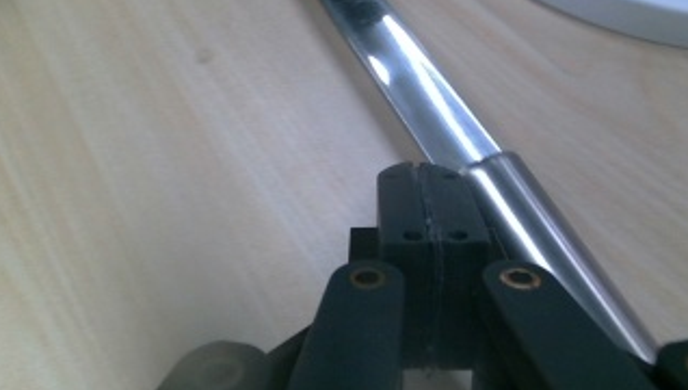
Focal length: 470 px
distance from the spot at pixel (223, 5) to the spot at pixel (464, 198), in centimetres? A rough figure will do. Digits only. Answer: 12
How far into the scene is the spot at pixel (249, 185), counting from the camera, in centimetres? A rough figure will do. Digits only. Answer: 13
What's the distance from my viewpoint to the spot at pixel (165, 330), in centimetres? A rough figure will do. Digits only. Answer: 11
